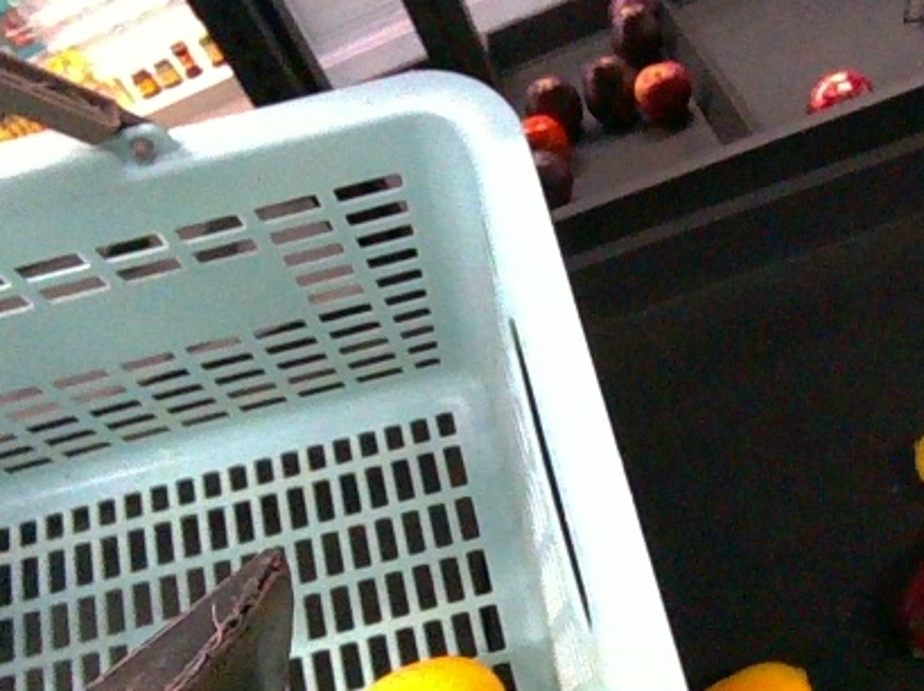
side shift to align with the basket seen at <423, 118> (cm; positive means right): -6.3
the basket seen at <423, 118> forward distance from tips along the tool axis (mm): 243
